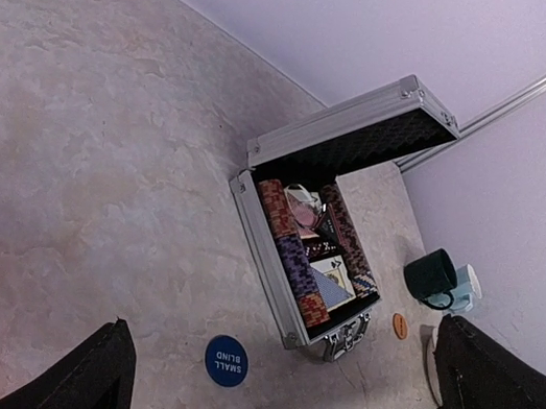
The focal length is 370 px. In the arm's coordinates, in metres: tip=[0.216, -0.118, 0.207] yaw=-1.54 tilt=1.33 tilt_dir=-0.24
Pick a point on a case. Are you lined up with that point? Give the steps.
Case: pixel (399, 110)
Where the gripper would land if it went straight down: (65, 376)
Offset right in the picture ≈ 0.142 m
Offset up in the picture ≈ 0.220 m
Picture right, in the arm's axes = (cos(yaw), sin(yaw)) = (cos(-1.54), sin(-1.54)) = (0.031, -1.000)
Picture up, in the arm's axes = (-sin(yaw), cos(yaw)) = (1.000, 0.031)
Move = offset right · picture right + offset up · picture up = 0.142 · (0.031, -1.000) + 0.220 · (1.000, 0.031) = (0.224, -0.135) m
Goal = tip + move = (0.216, -0.118) + (0.224, -0.135) = (0.440, -0.253) m
Length of the move = √(0.224² + (-0.135)²) = 0.262 m
Lined up (within 0.02 m)? 0.262 ≥ 0.02, so no
